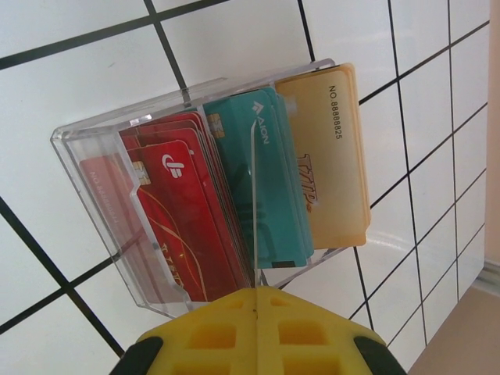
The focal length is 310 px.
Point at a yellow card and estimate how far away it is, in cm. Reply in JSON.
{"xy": [332, 156], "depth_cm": 15.0}
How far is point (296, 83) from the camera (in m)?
0.138
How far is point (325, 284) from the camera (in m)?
0.276
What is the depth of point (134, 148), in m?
0.126
